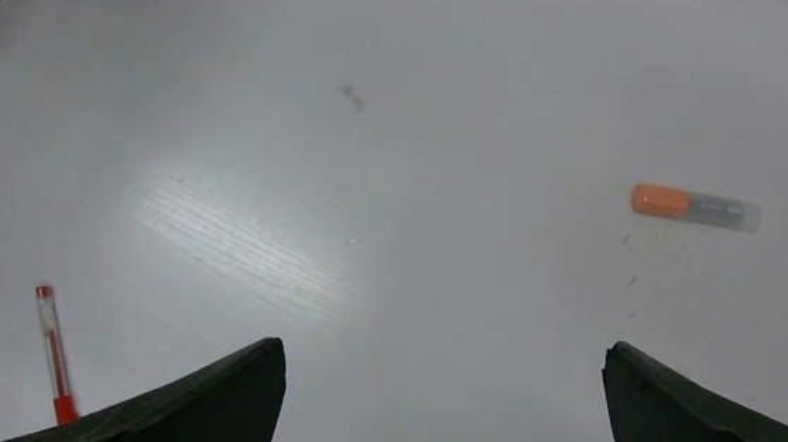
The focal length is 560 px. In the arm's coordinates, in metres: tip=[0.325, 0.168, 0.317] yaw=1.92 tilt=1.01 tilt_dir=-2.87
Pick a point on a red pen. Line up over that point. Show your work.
Red pen: at (55, 357)
Going straight down, the gripper lands at: (416, 357)
Gap right in the picture ≈ -0.269 m
Gap up in the picture ≈ -0.002 m
Picture right, in the arm's axes = (cos(yaw), sin(yaw)) = (cos(1.92), sin(1.92)) = (-0.342, 0.940)
Picture up, in the arm's axes = (-sin(yaw), cos(yaw)) = (-0.940, -0.342)
Move = gap right × picture right + gap up × picture up = -0.269 × (-0.342, 0.940) + (-0.002) × (-0.940, -0.342) = (0.094, -0.252) m
Target = tip + move = (0.325, 0.168) + (0.094, -0.252) = (0.419, -0.084) m
Length of the move = √(0.094² + (-0.252)²) = 0.269 m
Lined up before the move (within 0.02 m)? 0.269 ≥ 0.02, so no
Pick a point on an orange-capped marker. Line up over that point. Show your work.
Orange-capped marker: at (694, 206)
Going straight down, the gripper lands at: (416, 357)
Gap right in the picture ≈ 0.239 m
Gap up in the picture ≈ 0.130 m
Picture right, in the arm's axes = (cos(yaw), sin(yaw)) = (cos(1.92), sin(1.92)) = (-0.342, 0.940)
Picture up, in the arm's axes = (-sin(yaw), cos(yaw)) = (-0.940, -0.342)
Move = gap right × picture right + gap up × picture up = 0.239 × (-0.342, 0.940) + 0.130 × (-0.940, -0.342) = (-0.204, 0.180) m
Target = tip + move = (0.325, 0.168) + (-0.204, 0.180) = (0.121, 0.348) m
Length of the move = √((-0.204)² + 0.180²) = 0.272 m
Lined up before the move (within 0.02 m)? 0.272 ≥ 0.02, so no
